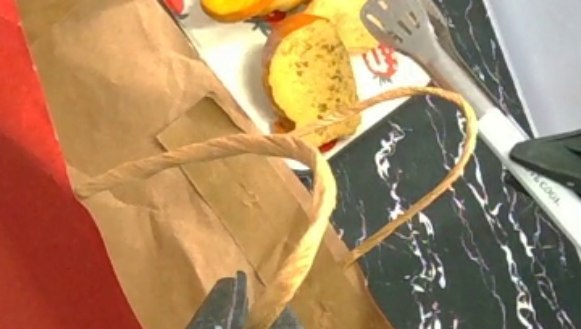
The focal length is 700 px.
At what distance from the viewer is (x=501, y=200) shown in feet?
2.559

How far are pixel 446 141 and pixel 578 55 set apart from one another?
21.3cm

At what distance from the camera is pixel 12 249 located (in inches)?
8.11

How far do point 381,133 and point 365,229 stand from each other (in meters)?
0.109

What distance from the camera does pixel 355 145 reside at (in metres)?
0.695

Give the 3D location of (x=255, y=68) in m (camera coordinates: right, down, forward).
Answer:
(-0.033, -0.088, 0.650)

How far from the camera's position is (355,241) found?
25.83 inches

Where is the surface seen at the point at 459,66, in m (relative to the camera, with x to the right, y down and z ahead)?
(0.124, -0.072, 0.528)

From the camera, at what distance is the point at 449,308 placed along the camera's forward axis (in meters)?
0.691

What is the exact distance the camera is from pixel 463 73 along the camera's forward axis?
0.522 m

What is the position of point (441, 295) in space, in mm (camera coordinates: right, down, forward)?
(148, 131, 690)

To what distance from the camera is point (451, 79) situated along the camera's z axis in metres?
0.521

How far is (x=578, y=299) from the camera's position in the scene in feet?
2.613

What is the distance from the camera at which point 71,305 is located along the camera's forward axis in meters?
0.197
